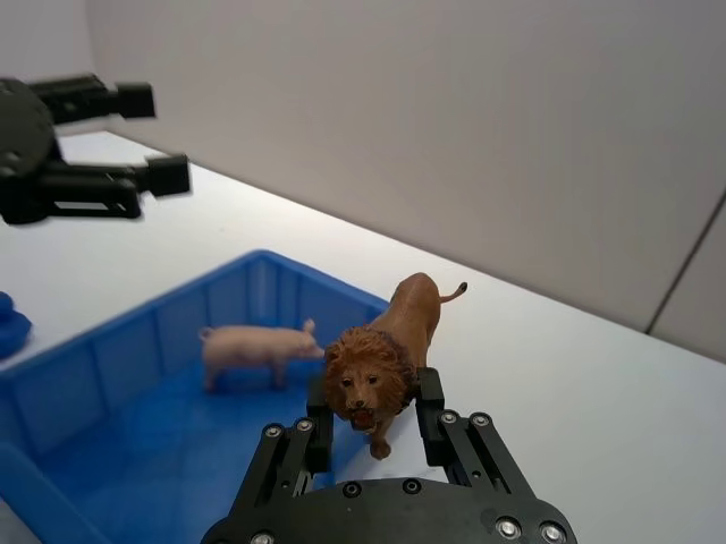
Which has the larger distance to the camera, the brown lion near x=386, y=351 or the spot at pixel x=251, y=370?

spot at pixel x=251, y=370

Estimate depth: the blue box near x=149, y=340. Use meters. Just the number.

0.321

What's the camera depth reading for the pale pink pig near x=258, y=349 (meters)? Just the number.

0.333

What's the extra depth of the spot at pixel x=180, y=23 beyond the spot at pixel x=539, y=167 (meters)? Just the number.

0.178

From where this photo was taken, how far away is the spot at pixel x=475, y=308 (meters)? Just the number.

0.483

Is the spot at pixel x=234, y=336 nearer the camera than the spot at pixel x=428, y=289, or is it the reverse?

spot at pixel x=428, y=289

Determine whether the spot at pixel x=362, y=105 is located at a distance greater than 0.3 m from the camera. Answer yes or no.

yes

